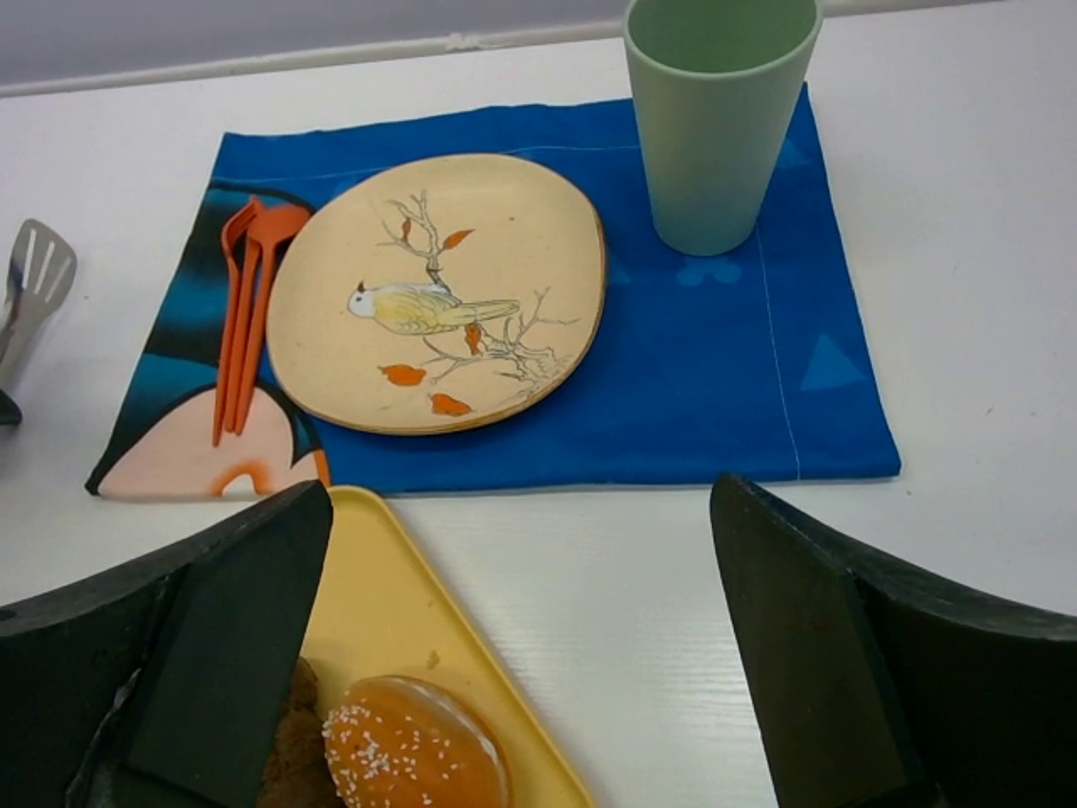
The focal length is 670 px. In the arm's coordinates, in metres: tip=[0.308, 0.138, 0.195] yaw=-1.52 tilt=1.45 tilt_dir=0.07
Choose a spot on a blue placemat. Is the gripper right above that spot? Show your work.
Blue placemat: at (707, 372)
Spot straight below the gripper: (594, 659)
Error right in the image ≈ 0.067 m
Error up in the image ≈ 0.139 m
Image right, in the arm's axes = (cos(yaw), sin(yaw)) = (cos(-1.52), sin(-1.52)) = (0.051, -0.999)
Image up, in the arm's axes = (-sin(yaw), cos(yaw)) = (0.999, 0.051)
Move = error right × image right + error up × image up = 0.067 × (0.051, -0.999) + 0.139 × (0.999, 0.051) = (0.142, -0.060) m
Target = tip + move = (0.308, 0.138) + (0.142, -0.060) = (0.450, 0.078) m
Distance to move = √(0.142² + (-0.060)²) = 0.154 m
Lined up (within 0.02 m)? 0.154 ≥ 0.02, so no
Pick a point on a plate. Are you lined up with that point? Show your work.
Plate: at (440, 287)
Spot straight below the gripper: (594, 659)
Error right in the image ≈ -0.079 m
Error up in the image ≈ 0.210 m
Image right, in the arm's axes = (cos(yaw), sin(yaw)) = (cos(-1.52), sin(-1.52)) = (0.051, -0.999)
Image up, in the arm's axes = (-sin(yaw), cos(yaw)) = (0.999, 0.051)
Move = error right × image right + error up × image up = -0.079 × (0.051, -0.999) + 0.210 × (0.999, 0.051) = (0.206, 0.090) m
Target = tip + move = (0.308, 0.138) + (0.206, 0.090) = (0.514, 0.228) m
Distance to move = √(0.206² + 0.090²) = 0.225 m
Lined up (within 0.02 m)? 0.225 ≥ 0.02, so no
